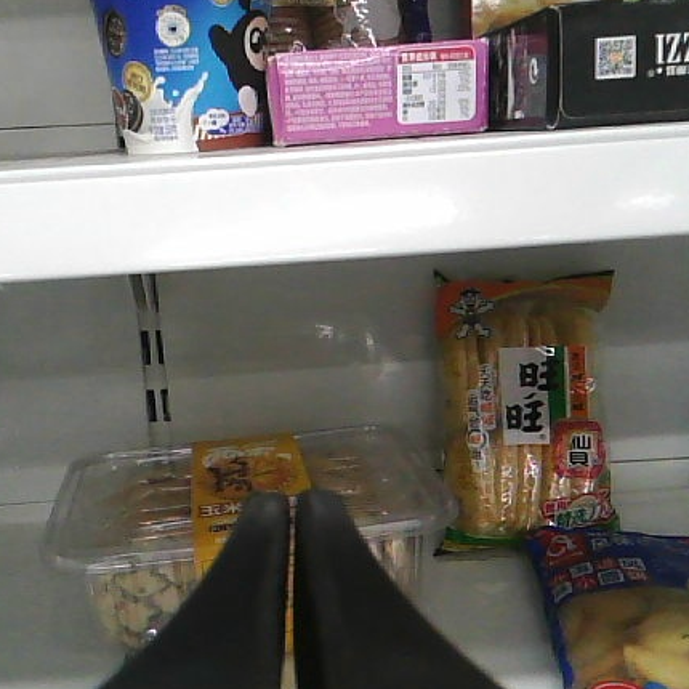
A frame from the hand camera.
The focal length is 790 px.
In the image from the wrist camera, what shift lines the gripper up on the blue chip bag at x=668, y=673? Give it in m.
0.189 to the right and 0.217 down
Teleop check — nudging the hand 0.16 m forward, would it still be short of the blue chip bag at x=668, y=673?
Yes
